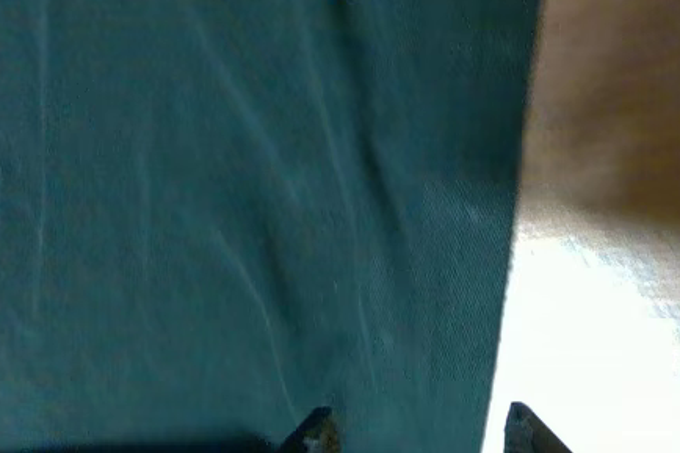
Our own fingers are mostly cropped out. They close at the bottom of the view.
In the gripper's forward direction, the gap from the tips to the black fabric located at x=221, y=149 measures 4.3 inches.
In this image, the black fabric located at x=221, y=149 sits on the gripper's left.
